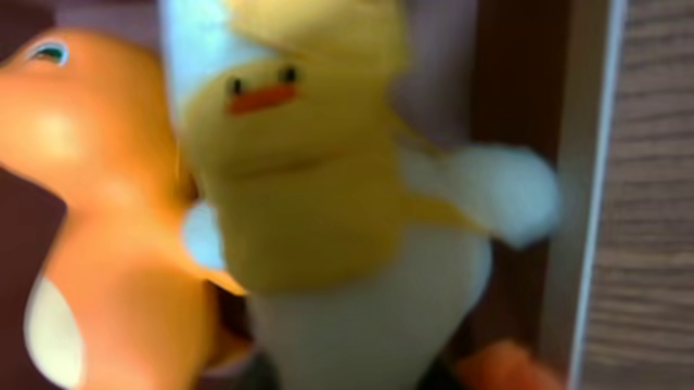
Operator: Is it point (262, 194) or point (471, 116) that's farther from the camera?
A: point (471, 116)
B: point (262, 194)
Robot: A
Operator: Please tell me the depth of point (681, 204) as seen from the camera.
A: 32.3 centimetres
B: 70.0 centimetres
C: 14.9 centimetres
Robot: C
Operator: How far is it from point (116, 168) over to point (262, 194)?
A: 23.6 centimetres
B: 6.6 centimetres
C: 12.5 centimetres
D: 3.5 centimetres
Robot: B
